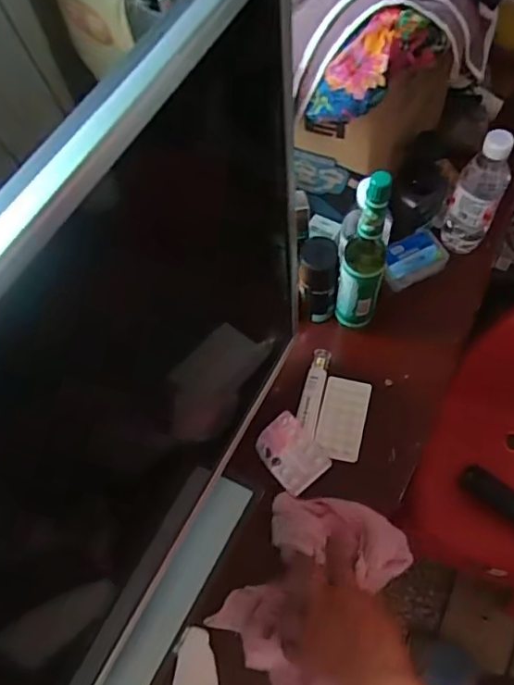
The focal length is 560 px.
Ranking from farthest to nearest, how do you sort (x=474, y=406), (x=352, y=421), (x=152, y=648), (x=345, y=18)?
(x=474, y=406), (x=352, y=421), (x=152, y=648), (x=345, y=18)

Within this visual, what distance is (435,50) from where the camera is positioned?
52.0 centimetres

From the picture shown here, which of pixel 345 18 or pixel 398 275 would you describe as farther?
pixel 398 275

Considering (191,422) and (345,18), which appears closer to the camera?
(345,18)

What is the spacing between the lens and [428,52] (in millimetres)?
516

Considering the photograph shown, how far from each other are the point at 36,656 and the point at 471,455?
2.470 feet

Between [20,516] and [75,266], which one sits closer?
[20,516]

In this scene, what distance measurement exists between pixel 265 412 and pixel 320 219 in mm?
252

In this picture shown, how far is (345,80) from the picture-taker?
20.47 inches

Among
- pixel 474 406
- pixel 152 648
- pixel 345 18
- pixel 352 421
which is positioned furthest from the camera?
pixel 474 406

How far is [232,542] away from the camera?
600 millimetres

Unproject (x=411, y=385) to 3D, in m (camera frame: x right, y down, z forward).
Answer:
(0.196, 0.057, 0.684)

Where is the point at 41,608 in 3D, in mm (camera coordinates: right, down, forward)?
(-218, 275, 578)

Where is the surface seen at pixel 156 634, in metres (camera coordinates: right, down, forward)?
(-0.105, 0.313, 0.586)

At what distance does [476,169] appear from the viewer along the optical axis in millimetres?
699

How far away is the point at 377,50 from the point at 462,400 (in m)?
0.65

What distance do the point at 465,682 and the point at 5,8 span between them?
4.177 feet

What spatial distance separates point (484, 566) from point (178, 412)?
23.65 inches

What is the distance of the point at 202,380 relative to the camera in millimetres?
687

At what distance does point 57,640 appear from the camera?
0.57m

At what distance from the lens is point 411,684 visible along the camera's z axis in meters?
0.41

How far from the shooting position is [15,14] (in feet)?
2.26

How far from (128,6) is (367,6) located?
266 millimetres
